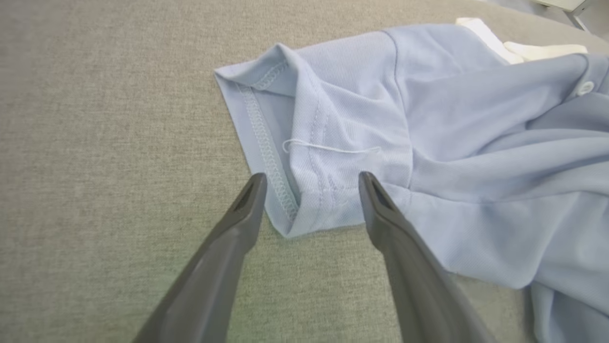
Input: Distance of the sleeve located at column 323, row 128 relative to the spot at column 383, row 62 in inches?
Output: 3.1
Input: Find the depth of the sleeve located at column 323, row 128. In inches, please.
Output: 5.0
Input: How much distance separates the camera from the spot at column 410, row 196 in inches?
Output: 5.1
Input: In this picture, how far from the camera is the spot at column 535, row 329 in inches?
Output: 5.3
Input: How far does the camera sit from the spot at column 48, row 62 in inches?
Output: 5.4
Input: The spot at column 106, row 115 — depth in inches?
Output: 5.2
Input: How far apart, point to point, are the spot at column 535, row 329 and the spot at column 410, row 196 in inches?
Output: 4.9
